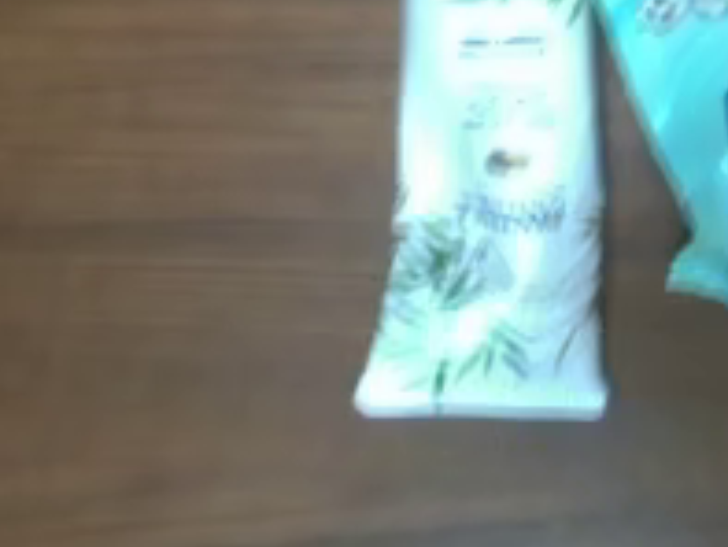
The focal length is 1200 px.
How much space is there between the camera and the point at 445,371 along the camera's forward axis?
0.358 meters

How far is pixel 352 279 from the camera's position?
391 mm

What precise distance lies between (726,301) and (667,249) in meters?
0.022

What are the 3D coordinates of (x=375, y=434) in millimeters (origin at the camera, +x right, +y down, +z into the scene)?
(3, 51, 397)

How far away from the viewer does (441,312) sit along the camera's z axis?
13.94 inches

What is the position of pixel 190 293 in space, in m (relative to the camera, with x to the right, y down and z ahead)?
(-0.059, 0.006, 0.405)

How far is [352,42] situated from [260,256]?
77 mm

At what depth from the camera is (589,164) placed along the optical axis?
1.108ft

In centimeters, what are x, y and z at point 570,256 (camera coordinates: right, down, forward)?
(5.7, -0.5, 34.0)

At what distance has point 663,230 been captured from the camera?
0.366 meters

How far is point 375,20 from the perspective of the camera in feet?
1.233

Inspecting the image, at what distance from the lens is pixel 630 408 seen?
0.376 meters

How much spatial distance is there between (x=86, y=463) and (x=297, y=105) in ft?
0.485

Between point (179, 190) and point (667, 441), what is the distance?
175mm

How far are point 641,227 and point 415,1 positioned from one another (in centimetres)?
9.7

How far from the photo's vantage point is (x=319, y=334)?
396mm

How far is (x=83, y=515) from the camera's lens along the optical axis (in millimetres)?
428

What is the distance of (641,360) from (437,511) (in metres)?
0.082
